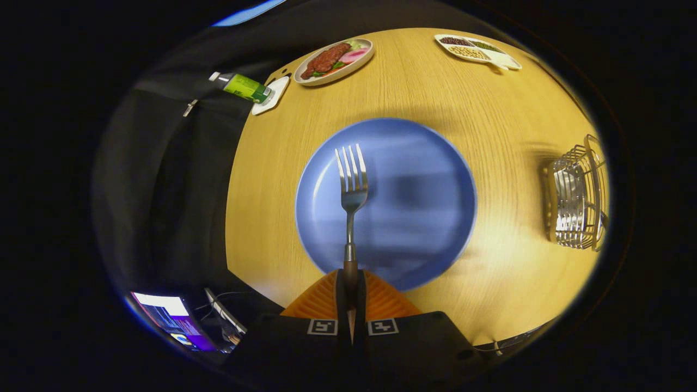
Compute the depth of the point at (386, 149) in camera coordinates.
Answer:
0.197 metres.
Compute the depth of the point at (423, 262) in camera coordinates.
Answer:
0.162 metres.
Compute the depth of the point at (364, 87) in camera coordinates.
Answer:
0.232 metres.
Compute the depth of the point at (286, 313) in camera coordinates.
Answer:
0.074 metres.
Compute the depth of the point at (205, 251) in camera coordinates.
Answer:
0.642 metres.
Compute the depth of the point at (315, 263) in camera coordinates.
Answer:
0.199 metres.
